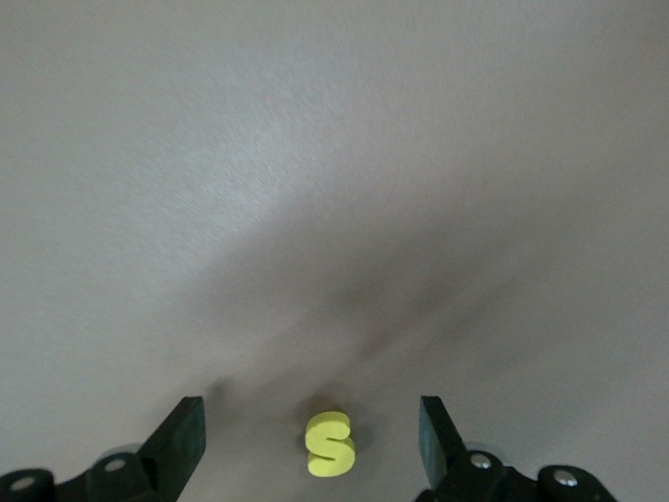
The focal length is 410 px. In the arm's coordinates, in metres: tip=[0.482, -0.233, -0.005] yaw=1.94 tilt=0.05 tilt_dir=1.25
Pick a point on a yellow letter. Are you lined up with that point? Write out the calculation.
Yellow letter: at (330, 447)
Where the gripper would land: (312, 402)
Offset right in the picture ≈ 0.007 m
Offset up in the picture ≈ -0.015 m
Picture right, in the arm's axes = (cos(yaw), sin(yaw)) = (cos(1.94), sin(1.94)) = (-0.361, 0.933)
Picture up, in the arm's axes = (-sin(yaw), cos(yaw)) = (-0.933, -0.361)
Move = offset right × picture right + offset up × picture up = 0.007 × (-0.361, 0.933) + (-0.015) × (-0.933, -0.361) = (0.011, 0.012) m
New position = tip + move = (0.482, -0.233) + (0.011, 0.012) = (0.493, -0.221) m
Length of the move = √(0.011² + 0.012²) = 0.016 m
Lined up (within 0.02 m)? 0.016 < 0.02, so yes
